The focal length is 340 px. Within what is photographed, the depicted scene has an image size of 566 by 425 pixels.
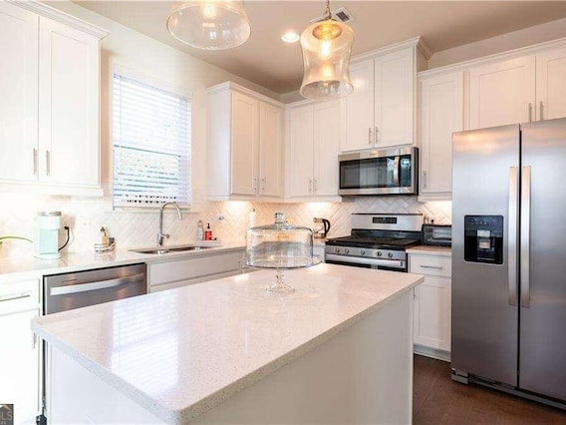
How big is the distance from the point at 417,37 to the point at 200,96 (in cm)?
214

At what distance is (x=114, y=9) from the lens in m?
2.62

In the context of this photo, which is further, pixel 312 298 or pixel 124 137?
pixel 124 137

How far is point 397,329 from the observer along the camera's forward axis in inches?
64.4

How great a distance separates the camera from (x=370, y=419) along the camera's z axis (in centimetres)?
139

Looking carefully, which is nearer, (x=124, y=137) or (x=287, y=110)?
(x=124, y=137)

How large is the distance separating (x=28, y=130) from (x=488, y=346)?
335 centimetres

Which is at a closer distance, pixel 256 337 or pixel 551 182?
pixel 256 337

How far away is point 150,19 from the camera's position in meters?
2.76

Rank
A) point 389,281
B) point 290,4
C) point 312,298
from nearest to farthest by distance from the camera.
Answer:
point 312,298
point 389,281
point 290,4

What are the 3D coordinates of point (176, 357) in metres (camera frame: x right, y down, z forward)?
(-0.26, 0.35, 0.81)

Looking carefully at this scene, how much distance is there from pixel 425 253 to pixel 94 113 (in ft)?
9.16

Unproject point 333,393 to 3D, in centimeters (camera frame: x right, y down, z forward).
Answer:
(17, 61, 115)

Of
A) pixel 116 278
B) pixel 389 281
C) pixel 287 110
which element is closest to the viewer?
pixel 389 281

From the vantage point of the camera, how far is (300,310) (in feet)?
3.94

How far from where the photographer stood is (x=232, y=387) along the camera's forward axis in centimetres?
70

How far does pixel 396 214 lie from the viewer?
356 centimetres

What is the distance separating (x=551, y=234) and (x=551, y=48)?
1.52 metres

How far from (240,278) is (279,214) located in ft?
1.50

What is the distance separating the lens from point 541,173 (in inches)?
87.1

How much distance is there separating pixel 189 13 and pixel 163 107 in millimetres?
2015

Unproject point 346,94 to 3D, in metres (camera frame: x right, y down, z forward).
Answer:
(0.32, -0.60, 1.73)

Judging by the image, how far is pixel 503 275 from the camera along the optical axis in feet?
7.65
